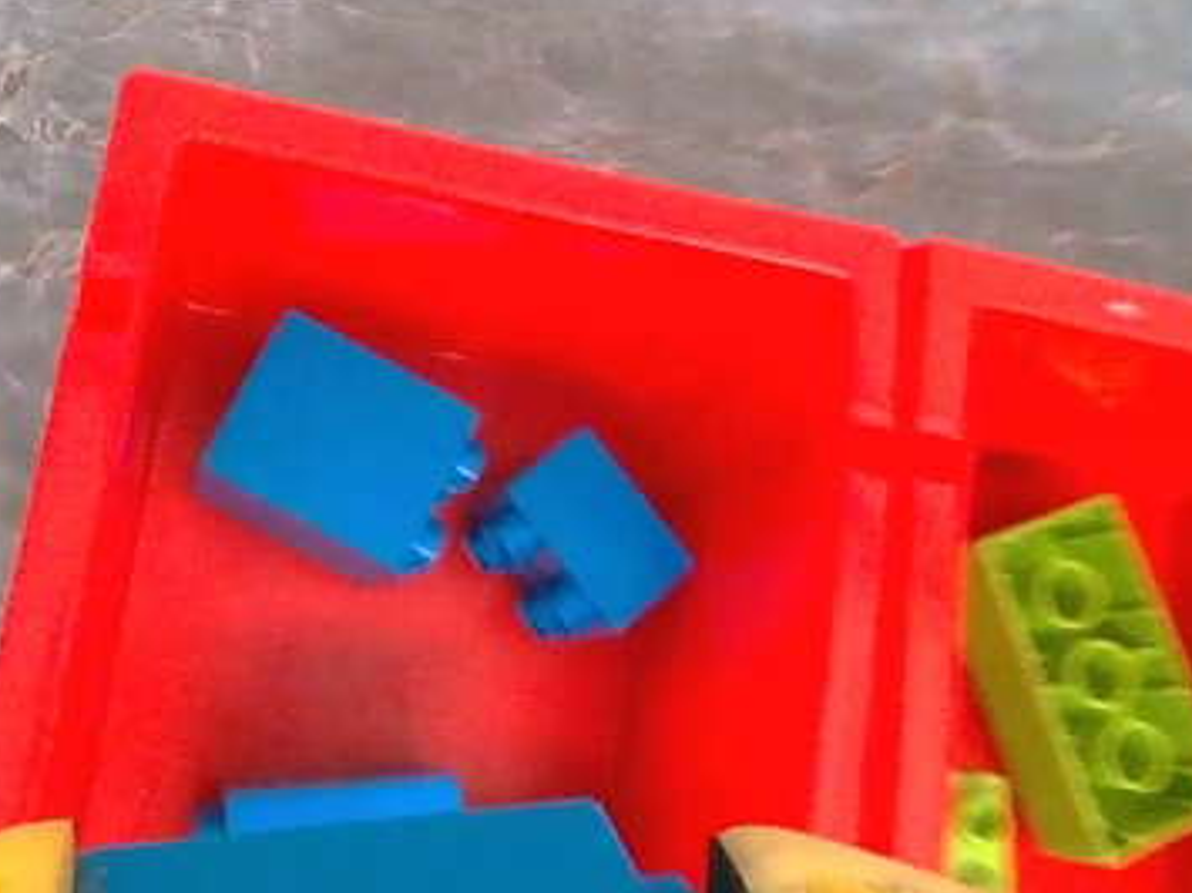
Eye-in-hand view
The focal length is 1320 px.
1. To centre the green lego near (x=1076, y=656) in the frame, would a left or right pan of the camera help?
right
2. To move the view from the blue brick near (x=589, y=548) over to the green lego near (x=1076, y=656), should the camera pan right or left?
right
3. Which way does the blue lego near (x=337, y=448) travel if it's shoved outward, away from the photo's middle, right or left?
left
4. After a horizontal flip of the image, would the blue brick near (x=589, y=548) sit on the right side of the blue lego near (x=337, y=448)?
no
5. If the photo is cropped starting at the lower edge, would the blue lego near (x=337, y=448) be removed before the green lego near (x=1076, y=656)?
no
